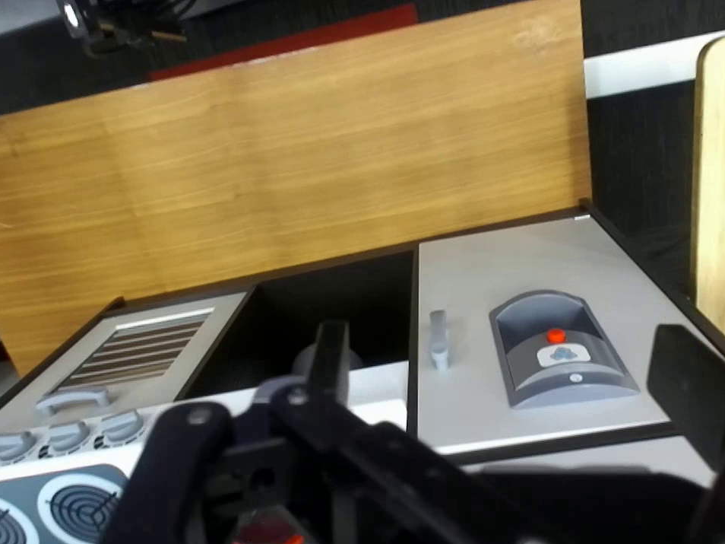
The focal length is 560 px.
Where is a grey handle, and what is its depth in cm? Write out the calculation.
Location: (96, 392)
Edge pixels: (36, 407), (108, 394)
Size in the image = sqrt((108 - 36)**2 + (407 - 394)**2) = 73 px
Real size ~ 9.3 cm
Distance = focal length * real size / size in the image = 560 * 9.3 / 73 = 71.3 cm
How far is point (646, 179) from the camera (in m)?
1.271
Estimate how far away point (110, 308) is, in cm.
104.4
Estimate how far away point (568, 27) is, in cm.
87.1
